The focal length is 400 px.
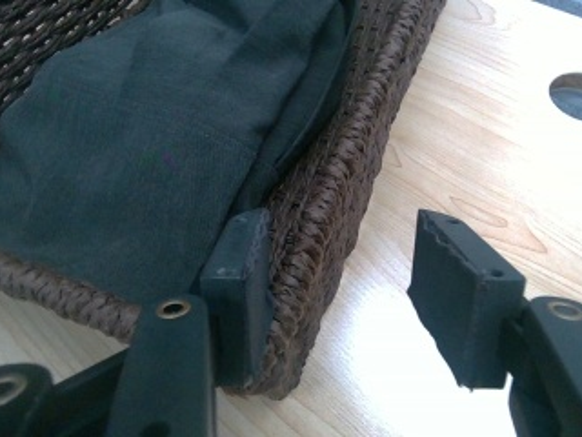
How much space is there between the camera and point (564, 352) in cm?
5.5

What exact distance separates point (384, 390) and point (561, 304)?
0.479ft

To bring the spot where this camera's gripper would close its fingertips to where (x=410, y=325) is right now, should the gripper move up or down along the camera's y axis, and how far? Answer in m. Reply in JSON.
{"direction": "down", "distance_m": 0.050}

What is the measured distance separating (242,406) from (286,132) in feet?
0.459

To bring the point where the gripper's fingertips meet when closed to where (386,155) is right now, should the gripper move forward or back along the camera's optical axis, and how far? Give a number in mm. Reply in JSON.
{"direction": "forward", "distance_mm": 151}

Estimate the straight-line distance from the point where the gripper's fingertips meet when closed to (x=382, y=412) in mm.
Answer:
121

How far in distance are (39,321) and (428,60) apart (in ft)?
1.043

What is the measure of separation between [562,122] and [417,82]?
4.09 inches

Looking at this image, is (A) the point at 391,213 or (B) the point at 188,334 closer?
(B) the point at 188,334

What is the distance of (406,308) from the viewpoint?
21.3cm

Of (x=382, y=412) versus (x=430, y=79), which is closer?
(x=382, y=412)

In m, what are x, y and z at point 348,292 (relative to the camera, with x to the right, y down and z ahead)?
(0.032, 0.041, 0.219)

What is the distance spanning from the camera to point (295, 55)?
211 millimetres

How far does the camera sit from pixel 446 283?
0.083 meters

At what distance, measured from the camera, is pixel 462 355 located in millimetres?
76

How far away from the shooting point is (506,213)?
23.4 centimetres

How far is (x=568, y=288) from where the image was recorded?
209mm

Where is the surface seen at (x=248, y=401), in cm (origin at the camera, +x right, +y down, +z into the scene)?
(-2.1, 9.1, 19.8)

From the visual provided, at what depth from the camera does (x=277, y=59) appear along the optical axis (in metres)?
0.210

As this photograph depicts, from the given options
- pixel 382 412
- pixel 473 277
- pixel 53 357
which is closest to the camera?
pixel 473 277

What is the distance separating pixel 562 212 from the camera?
0.231m

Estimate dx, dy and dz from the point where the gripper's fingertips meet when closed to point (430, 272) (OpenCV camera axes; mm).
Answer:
(19, 6, -20)

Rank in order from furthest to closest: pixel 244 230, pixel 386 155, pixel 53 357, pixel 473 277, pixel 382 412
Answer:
pixel 386 155, pixel 53 357, pixel 382 412, pixel 244 230, pixel 473 277

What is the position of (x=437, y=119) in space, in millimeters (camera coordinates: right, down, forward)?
(104, -70, 275)

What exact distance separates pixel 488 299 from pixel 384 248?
16.1 centimetres

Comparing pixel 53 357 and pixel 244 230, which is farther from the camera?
pixel 53 357

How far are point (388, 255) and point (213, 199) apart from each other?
4.17 inches
